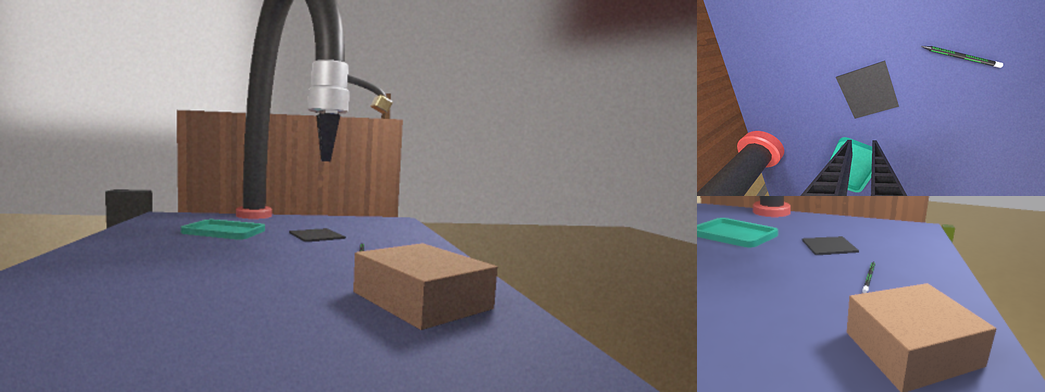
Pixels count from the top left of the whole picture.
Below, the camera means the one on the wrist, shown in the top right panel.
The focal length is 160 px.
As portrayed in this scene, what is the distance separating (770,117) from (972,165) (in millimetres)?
448

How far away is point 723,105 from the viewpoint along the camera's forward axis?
55.1 centimetres

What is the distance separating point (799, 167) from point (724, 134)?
403 millimetres

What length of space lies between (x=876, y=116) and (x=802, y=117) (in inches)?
5.82

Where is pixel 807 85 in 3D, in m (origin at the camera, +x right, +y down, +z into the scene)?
(-0.114, -0.022, 0.280)

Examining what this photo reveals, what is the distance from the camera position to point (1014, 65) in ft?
0.82

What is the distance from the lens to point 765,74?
274 mm

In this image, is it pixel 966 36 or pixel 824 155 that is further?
pixel 824 155

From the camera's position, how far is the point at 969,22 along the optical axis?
0.23 metres

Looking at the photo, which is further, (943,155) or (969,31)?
(943,155)

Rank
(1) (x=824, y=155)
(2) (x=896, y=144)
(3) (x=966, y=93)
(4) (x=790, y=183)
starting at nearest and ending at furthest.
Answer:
1. (3) (x=966, y=93)
2. (2) (x=896, y=144)
3. (1) (x=824, y=155)
4. (4) (x=790, y=183)

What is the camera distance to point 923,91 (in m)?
0.28

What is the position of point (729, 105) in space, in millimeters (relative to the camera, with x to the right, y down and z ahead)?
(-520, 28, 575)

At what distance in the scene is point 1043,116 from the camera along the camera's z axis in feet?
0.95

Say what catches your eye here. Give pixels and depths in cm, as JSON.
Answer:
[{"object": "tile", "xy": [868, 89], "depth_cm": 27.4}, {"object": "pen", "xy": [964, 56], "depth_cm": 24.0}, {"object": "tray", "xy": [858, 164], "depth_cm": 36.0}]

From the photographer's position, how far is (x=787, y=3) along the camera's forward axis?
22.5 cm

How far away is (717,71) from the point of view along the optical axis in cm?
51.9

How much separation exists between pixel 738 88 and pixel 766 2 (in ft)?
0.54
